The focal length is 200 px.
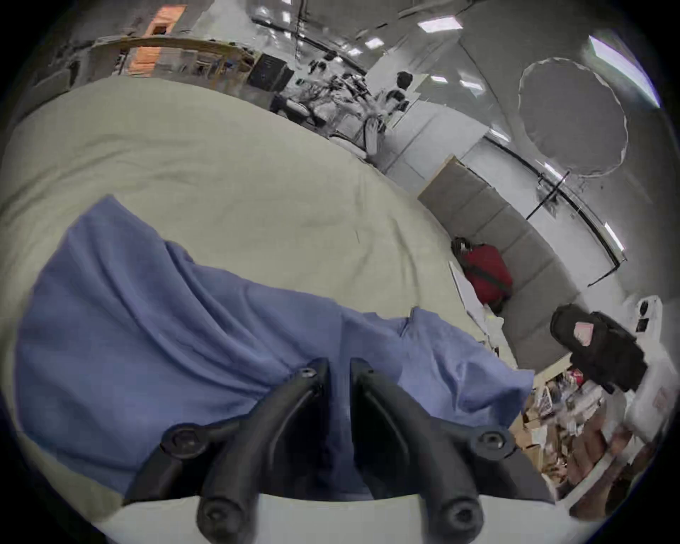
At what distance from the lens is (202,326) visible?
9.0 cm

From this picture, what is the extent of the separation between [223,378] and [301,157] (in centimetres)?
47.9

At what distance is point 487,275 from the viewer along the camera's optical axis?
590mm

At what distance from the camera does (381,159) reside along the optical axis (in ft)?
10.862

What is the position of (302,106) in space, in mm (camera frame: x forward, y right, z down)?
(2665, -655, -2866)

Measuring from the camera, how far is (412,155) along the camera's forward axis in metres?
2.724

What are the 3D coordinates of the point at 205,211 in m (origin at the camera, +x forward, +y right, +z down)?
(0.163, -0.132, -0.060)

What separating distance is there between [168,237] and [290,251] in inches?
4.69

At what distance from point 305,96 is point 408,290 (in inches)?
208.42

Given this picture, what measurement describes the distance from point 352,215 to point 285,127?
1.698ft

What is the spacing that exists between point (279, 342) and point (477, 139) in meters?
3.090

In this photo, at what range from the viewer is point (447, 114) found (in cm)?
220.0

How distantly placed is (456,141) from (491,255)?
251.5 cm

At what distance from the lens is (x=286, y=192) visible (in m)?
0.274

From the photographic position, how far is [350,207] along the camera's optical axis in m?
0.379

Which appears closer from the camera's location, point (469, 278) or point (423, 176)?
point (469, 278)

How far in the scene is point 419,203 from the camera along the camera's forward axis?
42.81 inches

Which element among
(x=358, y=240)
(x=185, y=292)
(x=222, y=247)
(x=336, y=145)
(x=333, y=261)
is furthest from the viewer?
(x=336, y=145)

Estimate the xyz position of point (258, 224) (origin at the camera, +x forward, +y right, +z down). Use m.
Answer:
(0.198, -0.087, -0.051)

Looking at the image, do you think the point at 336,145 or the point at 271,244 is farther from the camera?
the point at 336,145

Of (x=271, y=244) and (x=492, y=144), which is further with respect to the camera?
(x=492, y=144)

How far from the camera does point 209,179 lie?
0.193m

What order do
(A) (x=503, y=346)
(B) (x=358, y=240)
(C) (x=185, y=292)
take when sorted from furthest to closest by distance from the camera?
(A) (x=503, y=346)
(B) (x=358, y=240)
(C) (x=185, y=292)
